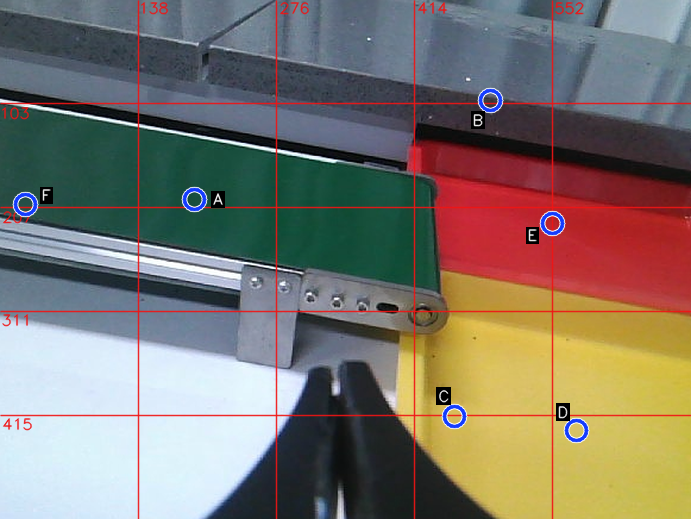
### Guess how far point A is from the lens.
365 millimetres

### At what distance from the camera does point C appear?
338 millimetres

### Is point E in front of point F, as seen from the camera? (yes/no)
No

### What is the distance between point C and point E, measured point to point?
293 millimetres

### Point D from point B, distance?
341 millimetres

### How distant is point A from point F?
93 millimetres

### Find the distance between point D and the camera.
343 millimetres

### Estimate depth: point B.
572 millimetres

